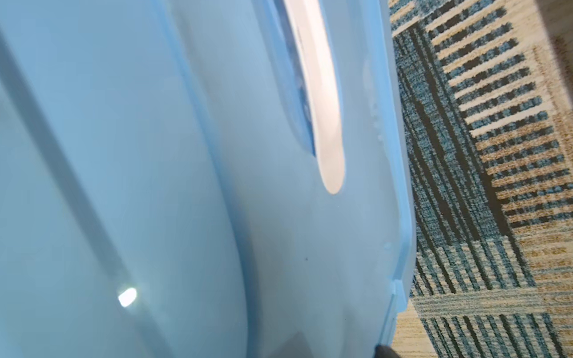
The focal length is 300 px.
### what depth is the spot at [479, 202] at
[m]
0.392m

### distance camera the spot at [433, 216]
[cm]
42.0cm

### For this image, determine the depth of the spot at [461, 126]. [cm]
37.2cm

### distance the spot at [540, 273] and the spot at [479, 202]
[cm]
10.2cm

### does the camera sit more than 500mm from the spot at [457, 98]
no

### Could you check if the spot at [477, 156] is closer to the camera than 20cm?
no

